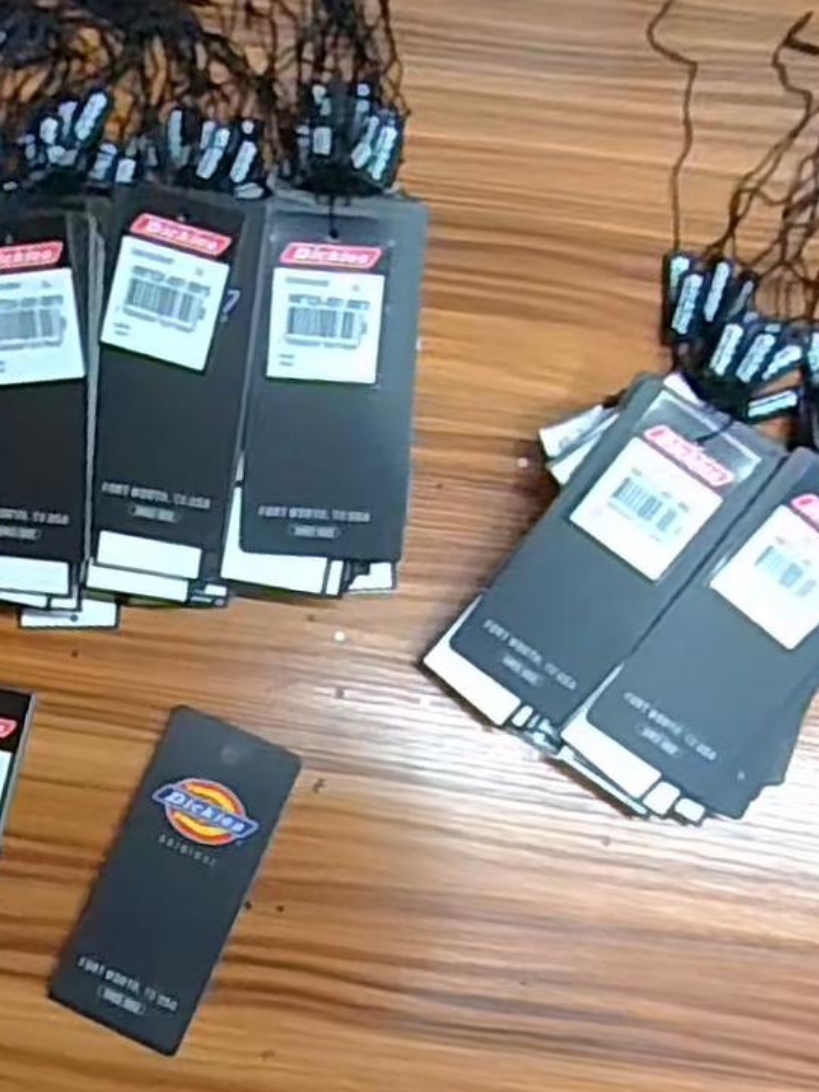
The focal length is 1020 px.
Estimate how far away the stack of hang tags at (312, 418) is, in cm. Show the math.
Edges: (358, 198), (309, 594)
Real size: about 13.2 cm
Size in pixels = sqrt((358 - 309)^2 + (594 - 198)^2) = 399 px
Distance = focal length * real size / size in pixels = 1020 * 13.2 / 399 = 33.7 cm
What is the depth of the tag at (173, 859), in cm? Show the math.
Edges: (242, 730), (106, 1030)
Real size: about 11.4 cm
Size in pixels = sqrt((242 - 106)^2 + (1030 - 730)^2) = 329 px
Distance = focal length * real size / size in pixels = 1020 * 11.4 / 329 = 35.3 cm
